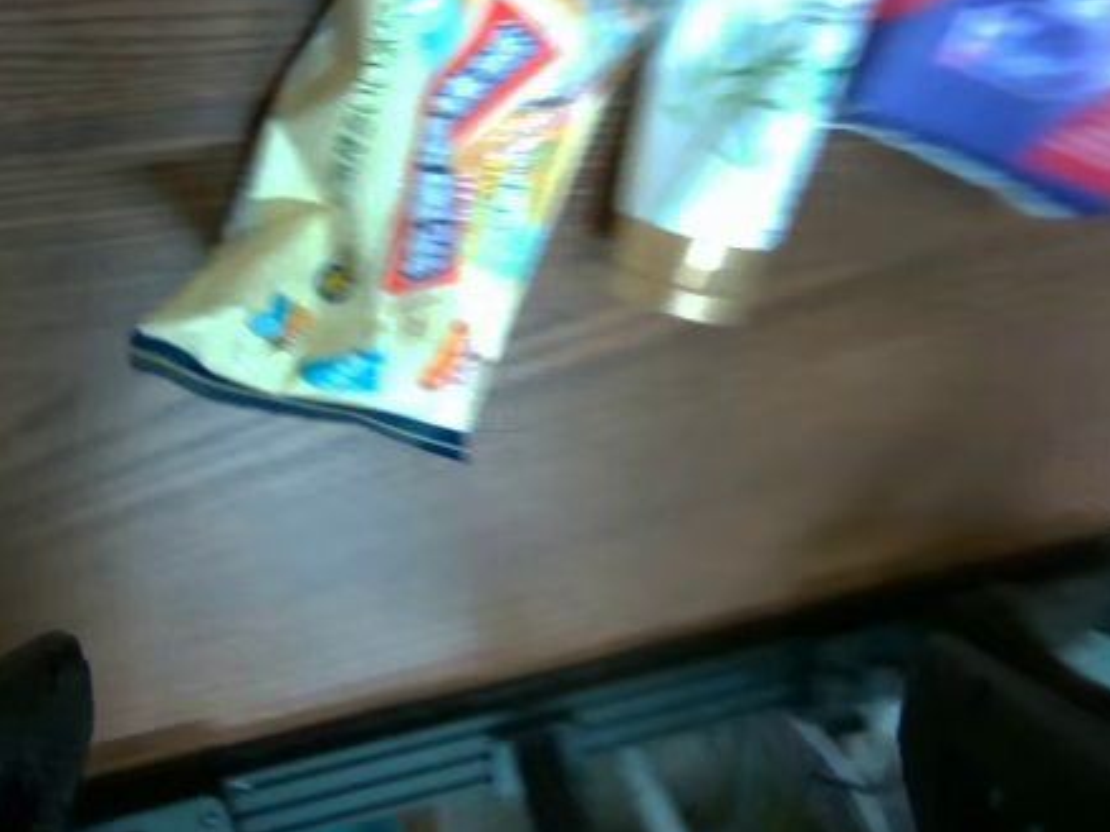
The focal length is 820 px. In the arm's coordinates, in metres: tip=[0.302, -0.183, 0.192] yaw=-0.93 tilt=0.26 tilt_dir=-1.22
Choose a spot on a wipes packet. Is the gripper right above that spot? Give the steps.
Wipes packet: at (340, 319)
Spot straight below the gripper: (340, 225)
Error right in the image ≈ -0.002 m
Error up in the image ≈ -0.030 m
Image right, in the arm's axes = (cos(yaw), sin(yaw)) = (cos(-0.93), sin(-0.93)) = (0.598, -0.802)
Image up, in the arm's axes = (-sin(yaw), cos(yaw)) = (0.802, 0.598)
Move = error right × image right + error up × image up = -0.002 × (0.598, -0.802) + (-0.030) × (0.802, 0.598) = (-0.025, -0.016) m
Goal = tip + move = (0.302, -0.183) + (-0.025, -0.016) = (0.277, -0.199) m
Length of the move = √((-0.025)² + (-0.016)²) = 0.030 m
Lined up (within 0.02 m)? 0.030 ≥ 0.02, so no
